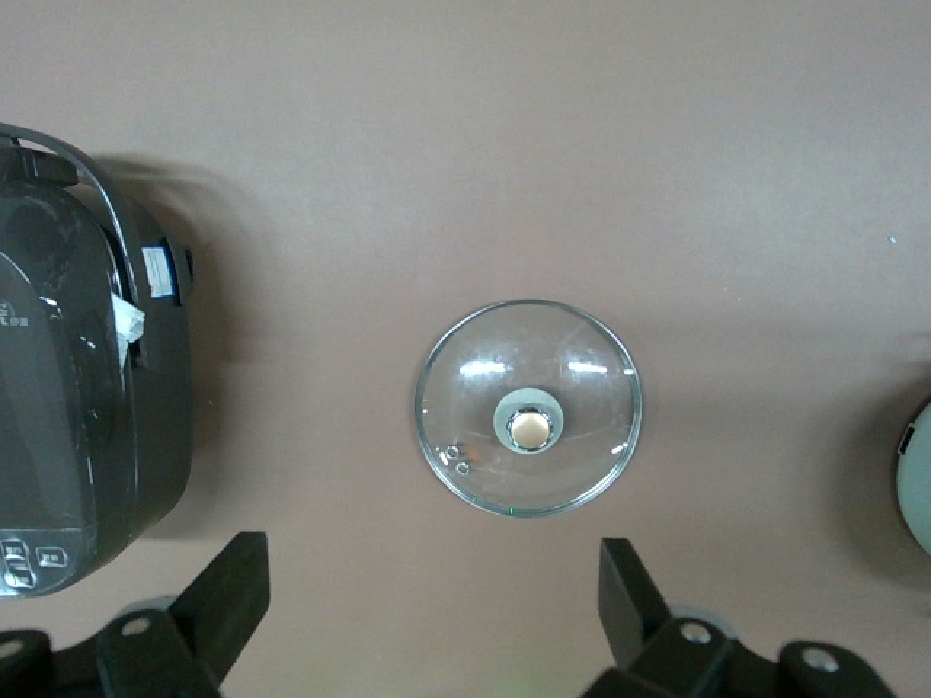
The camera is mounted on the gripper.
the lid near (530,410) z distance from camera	21.8 inches
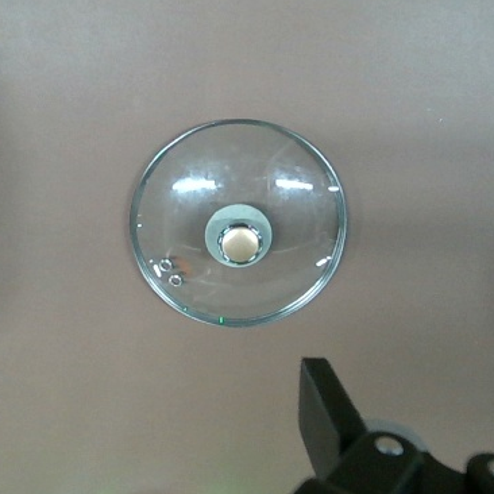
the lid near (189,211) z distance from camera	22.9 inches
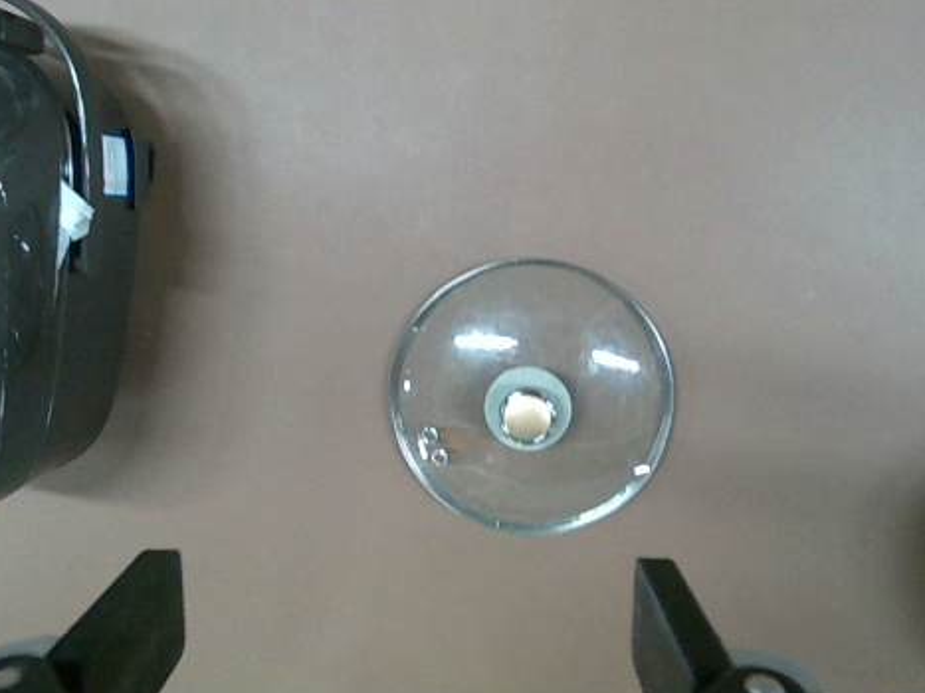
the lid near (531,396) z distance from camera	23.9 inches
